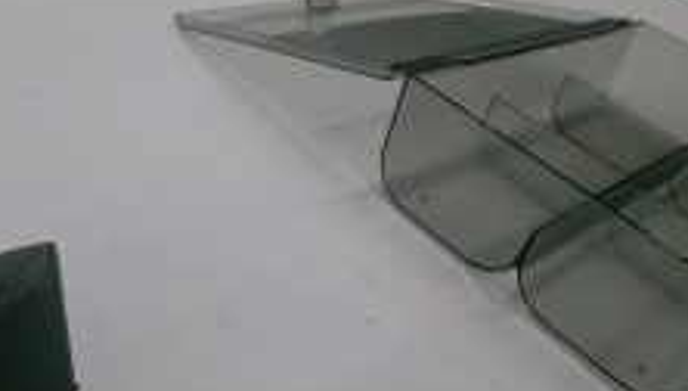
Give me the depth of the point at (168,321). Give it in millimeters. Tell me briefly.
Around 167 mm.
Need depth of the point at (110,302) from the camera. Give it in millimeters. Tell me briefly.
167 mm, roughly.
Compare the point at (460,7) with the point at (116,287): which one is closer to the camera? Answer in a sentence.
The nearer one is the point at (116,287).
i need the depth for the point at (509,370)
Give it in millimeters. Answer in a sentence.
Its depth is about 185 mm.
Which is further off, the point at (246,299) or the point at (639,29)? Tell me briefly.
The point at (639,29), I'd say.
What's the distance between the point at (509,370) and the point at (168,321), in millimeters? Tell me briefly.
Somewhere around 94 mm.
